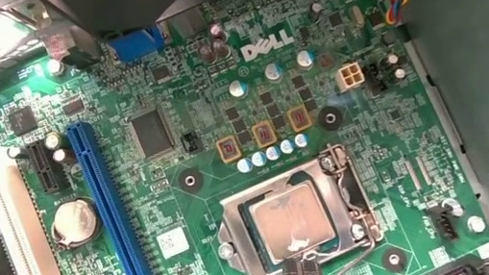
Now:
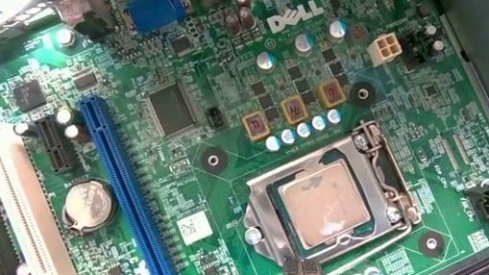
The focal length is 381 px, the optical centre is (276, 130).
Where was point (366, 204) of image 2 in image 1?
[331, 222]
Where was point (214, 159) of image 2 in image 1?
[191, 179]
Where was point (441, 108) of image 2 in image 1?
[404, 131]
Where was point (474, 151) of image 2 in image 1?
[435, 172]
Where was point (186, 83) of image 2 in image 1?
[165, 108]
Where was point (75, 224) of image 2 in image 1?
[63, 239]
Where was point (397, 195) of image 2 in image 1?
[361, 214]
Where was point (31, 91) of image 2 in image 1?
[24, 117]
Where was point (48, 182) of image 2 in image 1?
[39, 200]
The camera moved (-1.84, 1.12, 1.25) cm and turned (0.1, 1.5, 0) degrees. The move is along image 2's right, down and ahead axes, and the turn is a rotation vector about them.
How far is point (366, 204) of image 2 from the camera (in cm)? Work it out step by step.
In image 1: (331, 222)
Lens distortion: small
With the camera's turn undone = (331, 222) rotated by (-0.1, -1.5, 0) degrees = (321, 222)
Disparity in x = 321 - 366 = -45 px
Pixels from centre = 321 - 276 = 45 px
Depth = (focal length * move right - pixels from centre * move ahead) / disparity = (381 * (-1.84) - 45 * 1.25) / (-45) = (-701.04 - 56.25) / (-45) = -757.29 / (-45) = 16.8 cm
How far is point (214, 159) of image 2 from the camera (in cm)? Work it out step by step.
In image 1: (191, 179)
Lens distortion: small
With the camera's turn undone = (191, 179) rotated by (-0.1, -1.5, 0) degrees = (180, 180)
Disparity in x = 180 - 214 = -34 px
Pixels from centre = 180 - 276 = -96 px
Depth = (focal length * move right - pixels from centre * move ahead) / disparity = (381 * (-1.84) - (-96) * 1.25) / (-34) = (-701.04 - (-120)) / (-34) = -581.04 / (-34) = 17.1 cm
